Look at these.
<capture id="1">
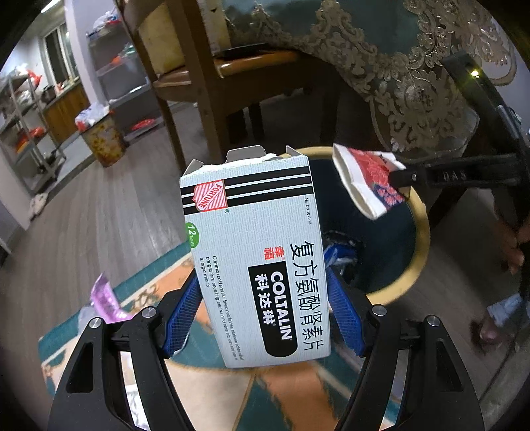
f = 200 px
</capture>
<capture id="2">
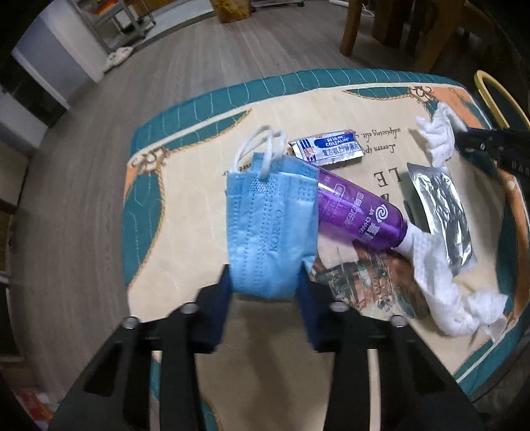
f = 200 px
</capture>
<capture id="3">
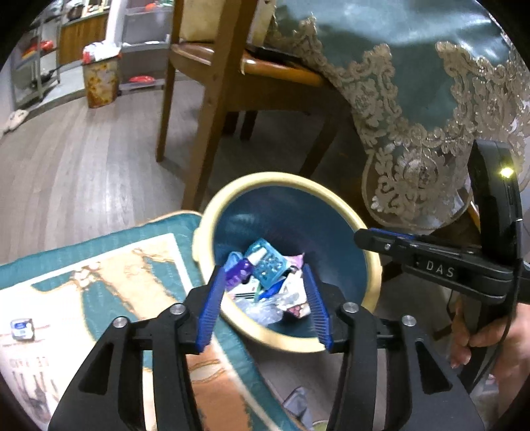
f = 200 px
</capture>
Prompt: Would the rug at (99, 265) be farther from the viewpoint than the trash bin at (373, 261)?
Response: No.

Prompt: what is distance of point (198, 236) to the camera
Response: 8.4 inches.

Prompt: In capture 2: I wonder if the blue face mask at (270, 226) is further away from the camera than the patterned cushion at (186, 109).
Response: No.

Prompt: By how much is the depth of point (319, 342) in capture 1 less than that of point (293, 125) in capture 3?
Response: 38.3 inches.

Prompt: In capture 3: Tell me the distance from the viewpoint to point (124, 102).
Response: 31.0 inches.

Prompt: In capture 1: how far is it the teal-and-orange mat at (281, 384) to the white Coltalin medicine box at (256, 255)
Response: 6.1 inches.

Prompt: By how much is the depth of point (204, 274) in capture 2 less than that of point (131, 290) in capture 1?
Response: 3.2 inches.

